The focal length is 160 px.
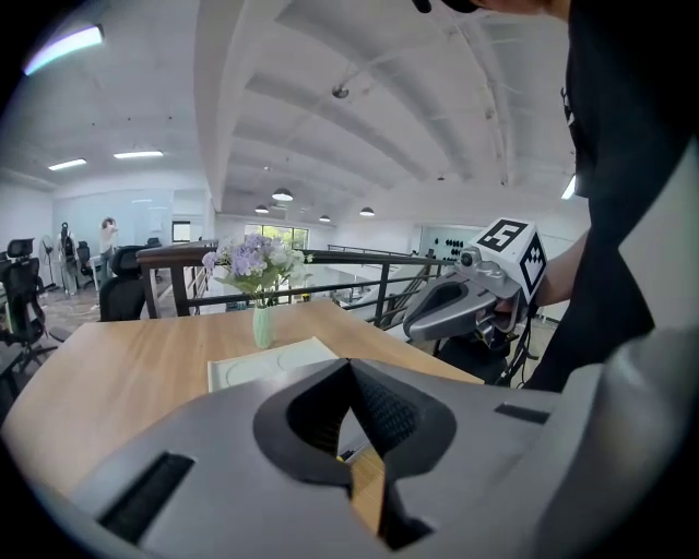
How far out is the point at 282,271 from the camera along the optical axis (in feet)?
1.313

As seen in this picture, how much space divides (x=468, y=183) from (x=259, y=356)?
5.799m

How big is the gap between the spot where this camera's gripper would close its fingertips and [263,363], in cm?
28.1

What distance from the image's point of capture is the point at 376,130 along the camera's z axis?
2739 mm

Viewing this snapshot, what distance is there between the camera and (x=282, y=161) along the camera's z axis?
3650mm

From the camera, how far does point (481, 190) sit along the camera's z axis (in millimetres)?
3564

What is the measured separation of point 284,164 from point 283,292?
454.6 cm

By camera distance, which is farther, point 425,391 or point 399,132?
point 399,132

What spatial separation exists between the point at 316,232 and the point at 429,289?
6281 mm

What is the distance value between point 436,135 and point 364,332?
3.883 metres

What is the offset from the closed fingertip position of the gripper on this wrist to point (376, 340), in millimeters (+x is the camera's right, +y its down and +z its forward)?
(90, 157, 450)

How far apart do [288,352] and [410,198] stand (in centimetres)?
600.8

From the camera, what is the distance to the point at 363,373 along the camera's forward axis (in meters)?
0.091

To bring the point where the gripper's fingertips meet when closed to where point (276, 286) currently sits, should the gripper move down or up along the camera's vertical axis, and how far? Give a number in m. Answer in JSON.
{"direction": "up", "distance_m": 0.037}

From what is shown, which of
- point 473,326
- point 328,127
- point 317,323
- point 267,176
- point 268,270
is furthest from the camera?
point 267,176

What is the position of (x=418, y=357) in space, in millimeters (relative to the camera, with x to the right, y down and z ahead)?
(220, 241, 467)

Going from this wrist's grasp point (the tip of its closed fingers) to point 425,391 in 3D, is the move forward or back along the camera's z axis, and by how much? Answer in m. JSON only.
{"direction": "back", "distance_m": 0.049}

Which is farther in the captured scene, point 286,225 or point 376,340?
point 286,225

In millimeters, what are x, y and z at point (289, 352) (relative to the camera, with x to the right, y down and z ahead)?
(-130, 160, 341)

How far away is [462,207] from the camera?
13.428ft

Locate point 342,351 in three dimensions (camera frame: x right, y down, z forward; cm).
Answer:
(-1.8, 21.6, 48.3)

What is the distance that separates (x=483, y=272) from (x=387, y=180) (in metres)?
5.828

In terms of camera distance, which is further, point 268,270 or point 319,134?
point 319,134

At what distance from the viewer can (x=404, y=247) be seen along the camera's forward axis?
19.035ft

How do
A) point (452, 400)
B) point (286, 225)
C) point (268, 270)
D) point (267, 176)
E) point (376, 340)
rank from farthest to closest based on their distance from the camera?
point (286, 225) > point (267, 176) > point (376, 340) > point (268, 270) > point (452, 400)

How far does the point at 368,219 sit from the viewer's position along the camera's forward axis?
6085mm

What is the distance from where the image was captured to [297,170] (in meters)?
4.175
